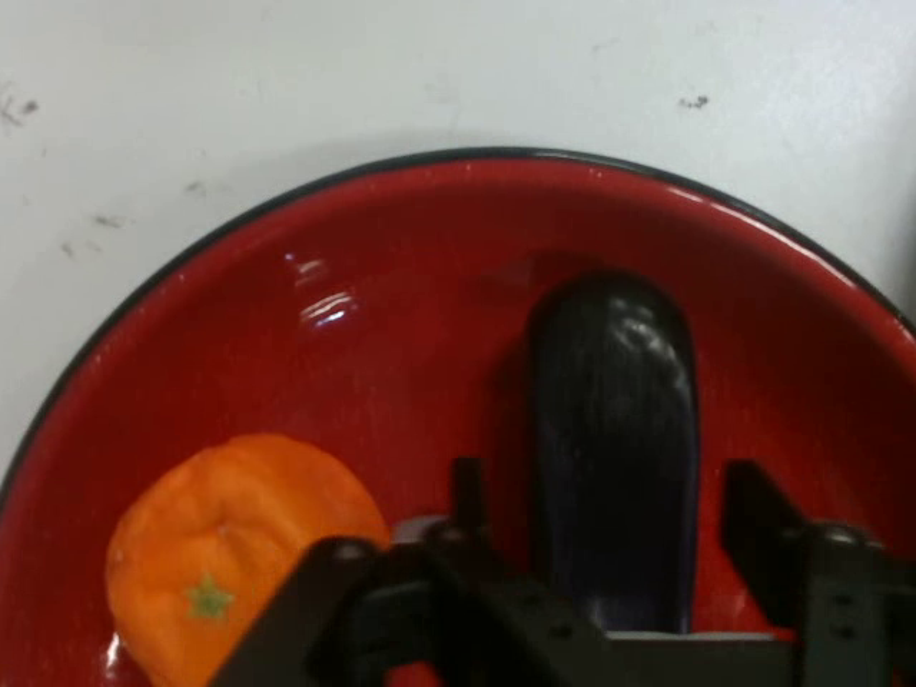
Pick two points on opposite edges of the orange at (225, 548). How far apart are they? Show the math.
True span ≈ 6.4 cm
Edge pixels: (119, 630), (339, 461)
Span in the image = √((339 - 119)² + (630 - 461)²) = 277 px
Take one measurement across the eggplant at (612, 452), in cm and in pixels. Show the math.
True span ≈ 3.5 cm
Edge pixels: (534, 452), (699, 452)
Span in the image = 699 - 534 = 165 px
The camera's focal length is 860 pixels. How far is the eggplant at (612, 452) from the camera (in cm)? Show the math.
Distance = focal length × true span / span in the image = 860 × 3.5 / 165 = 18.2 cm
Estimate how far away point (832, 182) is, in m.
0.23
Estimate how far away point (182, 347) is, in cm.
21.5
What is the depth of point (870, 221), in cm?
23.1
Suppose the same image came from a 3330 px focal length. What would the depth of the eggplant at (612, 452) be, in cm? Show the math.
Distance = focal length × true span / span in the image = 3330 × 3.5 / 165 = 70.6 cm
